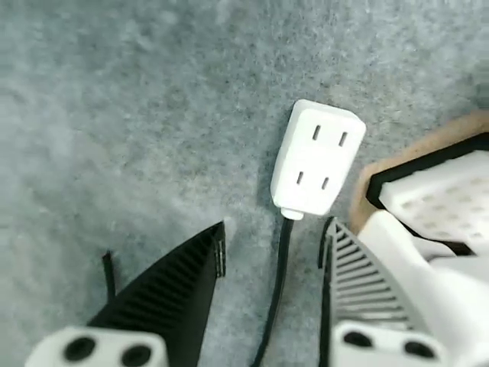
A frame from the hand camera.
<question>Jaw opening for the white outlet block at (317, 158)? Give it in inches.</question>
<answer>About 1.3 in.</answer>
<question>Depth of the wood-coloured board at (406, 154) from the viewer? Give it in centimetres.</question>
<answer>I'd estimate 16.9 cm.</answer>
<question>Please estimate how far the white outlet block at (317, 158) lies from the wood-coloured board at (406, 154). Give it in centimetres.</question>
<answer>Best guess: 5.0 cm.</answer>
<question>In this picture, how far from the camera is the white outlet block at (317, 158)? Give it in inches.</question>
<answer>Looks like 6.0 in.</answer>
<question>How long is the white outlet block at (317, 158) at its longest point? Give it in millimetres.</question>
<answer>Looks like 58 mm.</answer>
